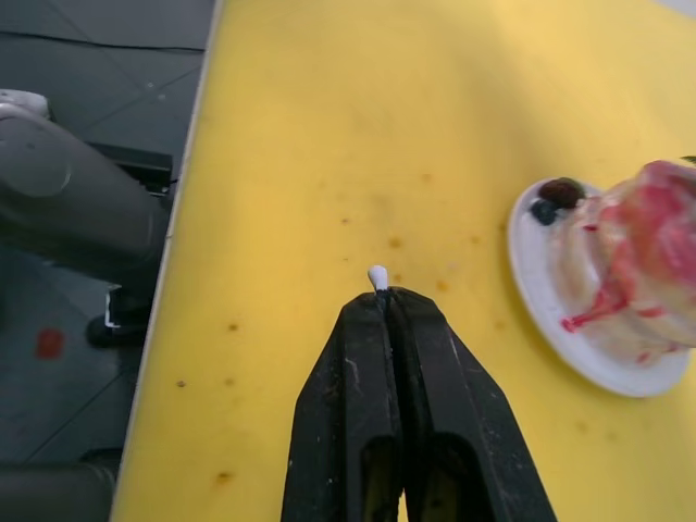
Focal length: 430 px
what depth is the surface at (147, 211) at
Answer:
39 cm
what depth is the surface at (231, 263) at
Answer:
17 cm
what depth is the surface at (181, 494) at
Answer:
13 cm
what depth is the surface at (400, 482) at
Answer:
7 cm
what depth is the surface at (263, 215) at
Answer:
18 cm
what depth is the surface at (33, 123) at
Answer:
28 cm
